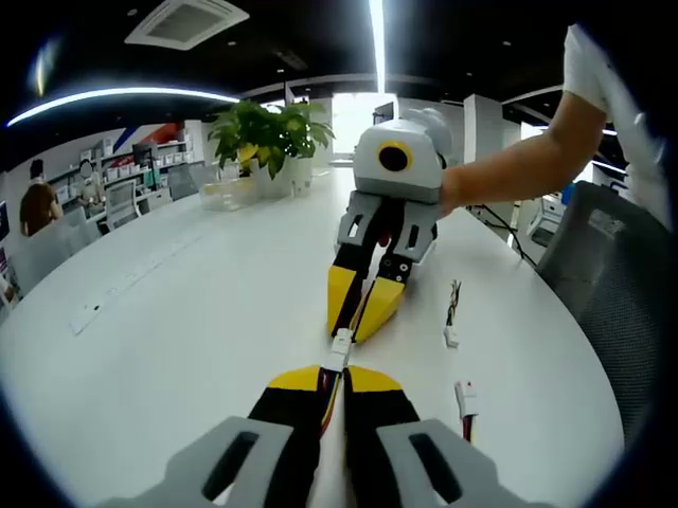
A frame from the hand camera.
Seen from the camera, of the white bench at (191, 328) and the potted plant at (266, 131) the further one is the potted plant.
